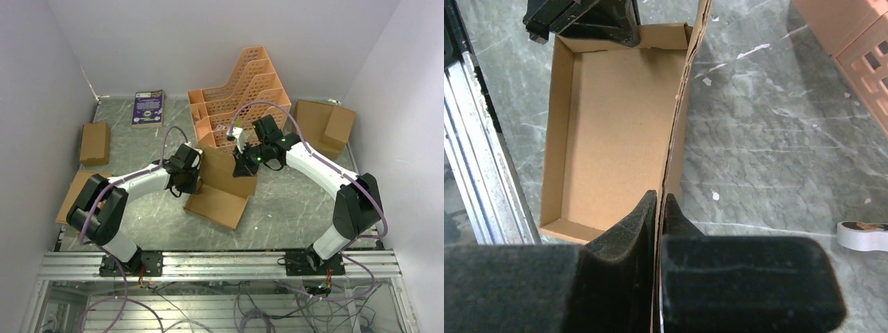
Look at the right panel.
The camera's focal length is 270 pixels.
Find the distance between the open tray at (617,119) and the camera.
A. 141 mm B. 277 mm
B
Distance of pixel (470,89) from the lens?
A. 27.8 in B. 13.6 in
B
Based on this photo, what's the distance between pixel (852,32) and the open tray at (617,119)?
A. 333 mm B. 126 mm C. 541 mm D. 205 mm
D
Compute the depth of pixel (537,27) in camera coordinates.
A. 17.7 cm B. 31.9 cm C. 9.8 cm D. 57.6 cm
A
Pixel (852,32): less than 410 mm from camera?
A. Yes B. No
A
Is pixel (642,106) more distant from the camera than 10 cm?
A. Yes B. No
A
